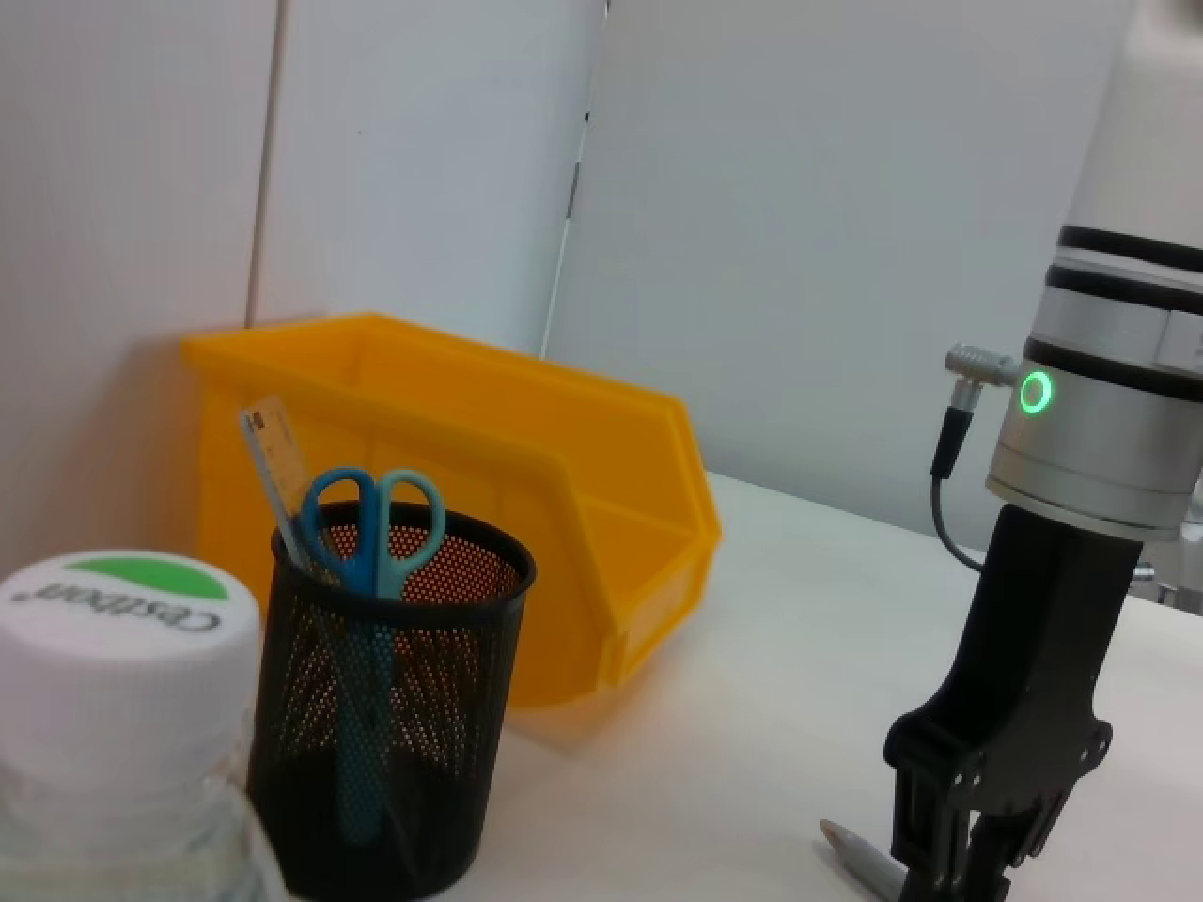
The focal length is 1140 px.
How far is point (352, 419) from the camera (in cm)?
46.8
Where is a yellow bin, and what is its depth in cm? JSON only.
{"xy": [423, 412], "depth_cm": 45.6}
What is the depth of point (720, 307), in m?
0.902
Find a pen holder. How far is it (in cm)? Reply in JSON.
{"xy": [382, 690], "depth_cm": 33.4}
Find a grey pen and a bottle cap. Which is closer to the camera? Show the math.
Grey pen: at (871, 865), depth ≈ 40.7 cm
Bottle cap: at (126, 647), depth ≈ 13.7 cm
Depths: 13.7 < 40.7
Closer to the camera: bottle cap
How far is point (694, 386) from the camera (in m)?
0.924
